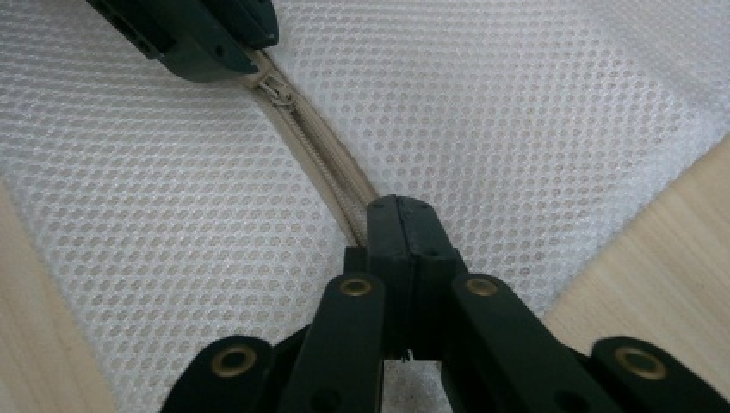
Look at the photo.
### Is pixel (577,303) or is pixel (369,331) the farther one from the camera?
Pixel (577,303)

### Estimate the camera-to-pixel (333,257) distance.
About 10cm

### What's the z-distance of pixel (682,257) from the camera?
About 12cm

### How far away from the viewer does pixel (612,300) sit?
About 11cm

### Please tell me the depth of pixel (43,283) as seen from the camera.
About 11cm

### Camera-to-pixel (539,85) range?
About 13cm

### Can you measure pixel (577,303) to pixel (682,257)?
About 4cm

